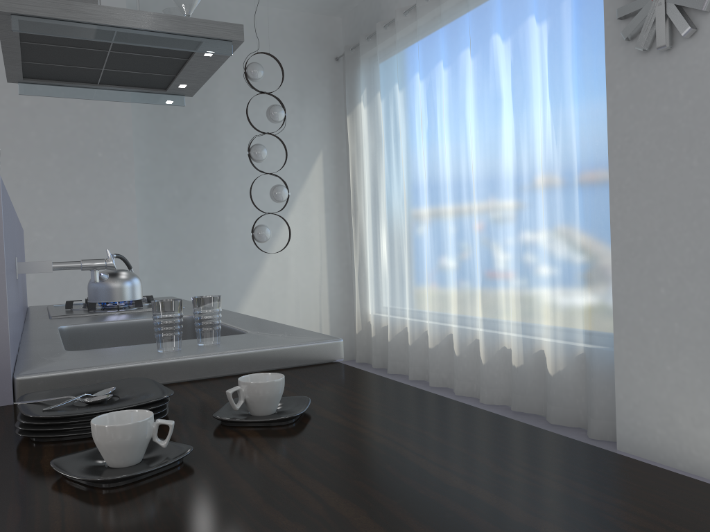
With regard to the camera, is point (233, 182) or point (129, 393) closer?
point (129, 393)

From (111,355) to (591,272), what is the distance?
9.11 ft

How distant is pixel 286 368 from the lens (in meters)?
1.46

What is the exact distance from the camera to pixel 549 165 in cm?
370

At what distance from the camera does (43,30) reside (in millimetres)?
2261

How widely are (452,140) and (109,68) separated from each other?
8.19 ft

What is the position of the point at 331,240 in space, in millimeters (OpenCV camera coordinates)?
(-235, -263, 6220)

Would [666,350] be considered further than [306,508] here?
Yes

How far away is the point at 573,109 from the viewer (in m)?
3.61

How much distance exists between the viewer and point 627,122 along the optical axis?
315 cm

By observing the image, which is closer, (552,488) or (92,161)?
(552,488)

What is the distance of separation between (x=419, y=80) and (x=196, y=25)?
2694 millimetres

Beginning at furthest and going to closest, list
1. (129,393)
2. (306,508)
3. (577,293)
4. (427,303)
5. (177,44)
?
(427,303) > (577,293) > (177,44) > (129,393) > (306,508)

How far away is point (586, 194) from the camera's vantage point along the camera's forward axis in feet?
11.4

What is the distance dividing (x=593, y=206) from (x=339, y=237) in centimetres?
320

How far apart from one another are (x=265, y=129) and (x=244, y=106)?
0.94 feet

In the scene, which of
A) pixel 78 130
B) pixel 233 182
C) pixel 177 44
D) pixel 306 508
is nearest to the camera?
pixel 306 508

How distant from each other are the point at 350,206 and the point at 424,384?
6.63 ft

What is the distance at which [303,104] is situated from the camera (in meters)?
6.07

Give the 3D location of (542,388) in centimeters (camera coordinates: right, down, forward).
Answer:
(120, 78, 394)

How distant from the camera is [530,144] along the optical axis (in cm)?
390

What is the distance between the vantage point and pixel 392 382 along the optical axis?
1.26 m

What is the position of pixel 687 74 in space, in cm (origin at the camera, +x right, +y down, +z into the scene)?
(154, -89, 285)
